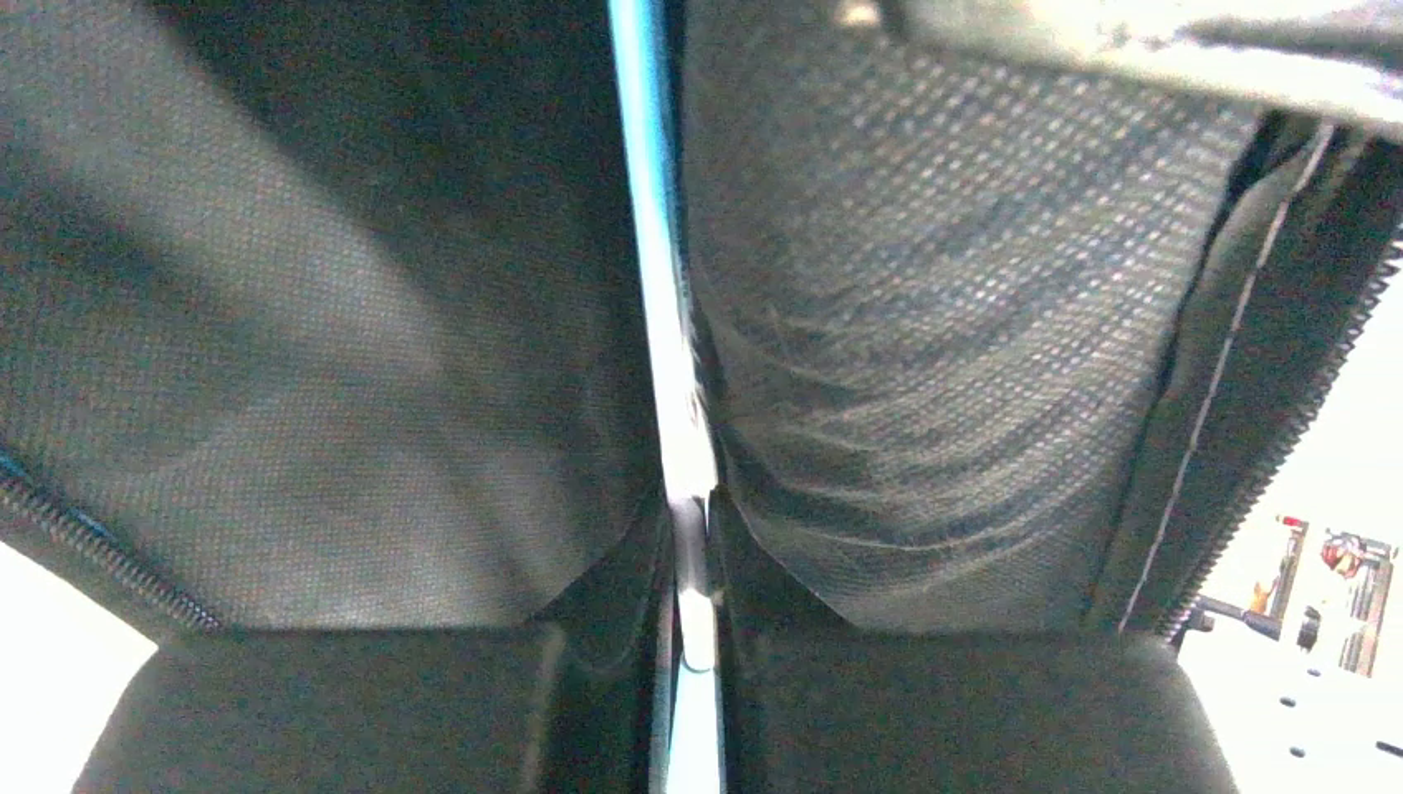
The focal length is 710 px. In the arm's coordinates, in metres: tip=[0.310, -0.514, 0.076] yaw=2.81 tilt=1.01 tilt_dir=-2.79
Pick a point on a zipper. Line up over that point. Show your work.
Zipper: at (75, 533)
Going straight down, the gripper lands at: (599, 460)
Gap right in the picture ≈ -0.089 m
Gap up in the picture ≈ 0.006 m (measured parallel to the ground, though from here the point appears below the landing spot)
Picture right, in the arm's axes = (cos(yaw), sin(yaw)) = (cos(2.81), sin(2.81)) = (-0.946, 0.326)
Picture up, in the arm's axes = (-sin(yaw), cos(yaw)) = (-0.326, -0.946)
Move = gap right × picture right + gap up × picture up = -0.089 × (-0.946, 0.326) + 0.006 × (-0.326, -0.946) = (0.082, -0.035) m
Target = tip + move = (0.310, -0.514) + (0.082, -0.035) = (0.392, -0.549) m
Length of the move = √(0.082² + (-0.035)²) = 0.089 m
Lined up before moving (within 0.02 m)? 0.089 ≥ 0.02, so no
